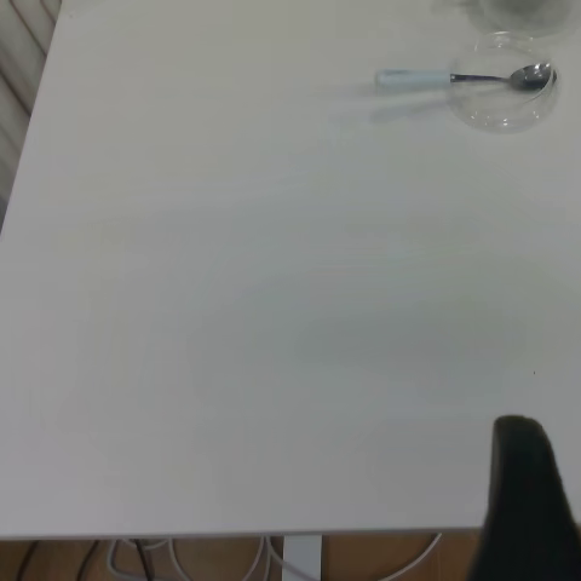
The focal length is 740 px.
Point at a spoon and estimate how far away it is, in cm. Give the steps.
Location: (530, 78)
Opposite edges: (375, 76), (552, 76)
Apparent span = 552 − 375 = 177 px
Physical span ≈ 13.8 cm
Depth = focal length × physical span ÷ apparent span = 740 × 13.8 ÷ 177 = 57.7 cm
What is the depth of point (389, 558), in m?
1.180
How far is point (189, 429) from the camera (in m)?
0.474
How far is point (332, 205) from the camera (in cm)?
54.2
